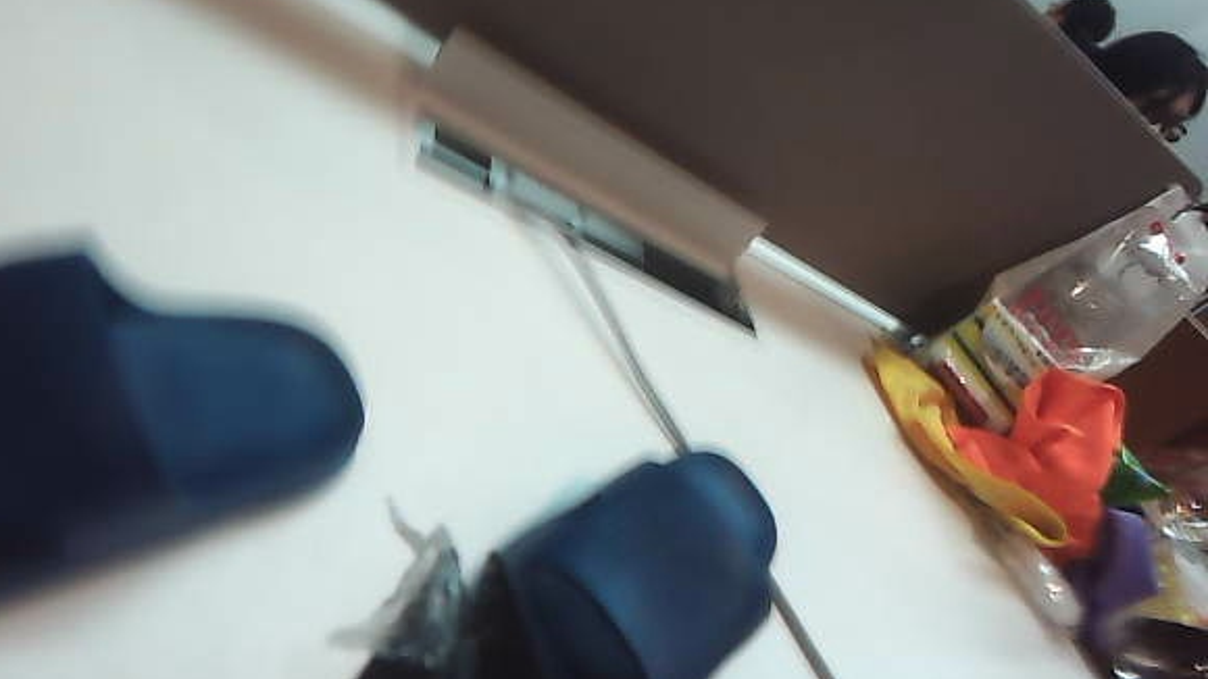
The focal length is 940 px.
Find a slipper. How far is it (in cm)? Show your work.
Location: (67, 425)
Edge pixels: (38, 262), (128, 548)
Span in pixels = sqrt((128 - 38)^2 + (548 - 262)^2) = 300 px
Actual span: about 10.4 cm
Distance = focal length * actual span / span in pixels = 940 * 10.4 / 300 = 32.6 cm
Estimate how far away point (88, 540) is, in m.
0.317
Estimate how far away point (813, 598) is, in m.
0.633
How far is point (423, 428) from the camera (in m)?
0.502
